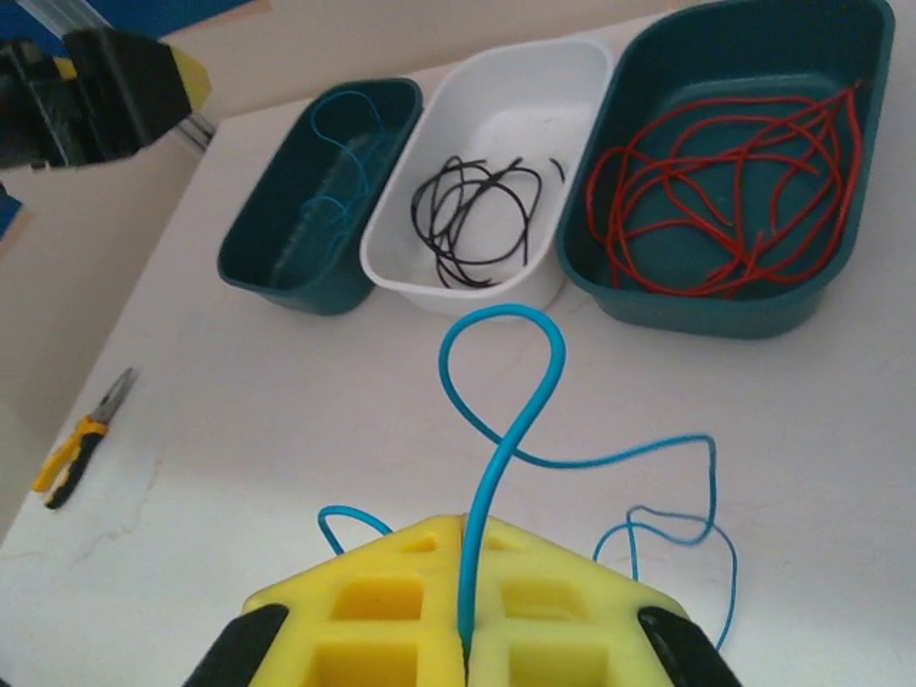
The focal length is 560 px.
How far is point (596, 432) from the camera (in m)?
0.367
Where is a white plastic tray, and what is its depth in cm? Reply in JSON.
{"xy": [520, 100], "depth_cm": 52.2}
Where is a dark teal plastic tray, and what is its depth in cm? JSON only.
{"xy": [812, 49], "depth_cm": 38.8}
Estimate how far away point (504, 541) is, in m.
0.081
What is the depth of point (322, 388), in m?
0.491
